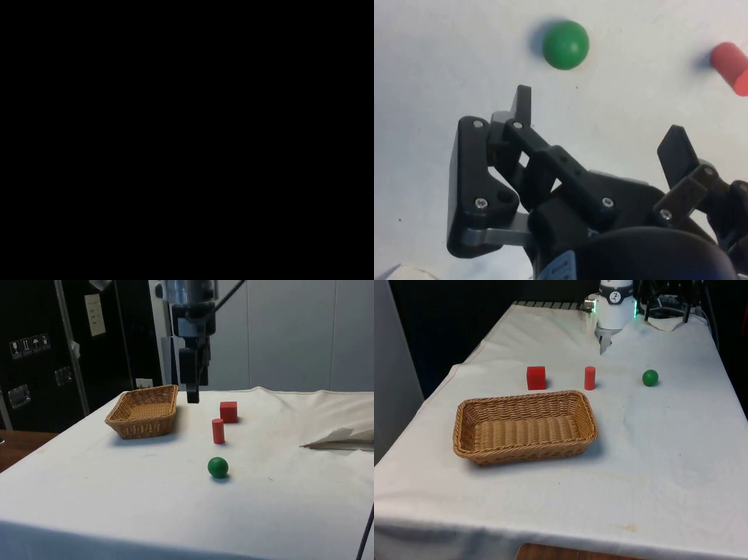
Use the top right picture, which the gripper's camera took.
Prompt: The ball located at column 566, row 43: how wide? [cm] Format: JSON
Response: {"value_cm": 4.2}

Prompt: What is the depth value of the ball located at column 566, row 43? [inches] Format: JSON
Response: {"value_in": 14.9}

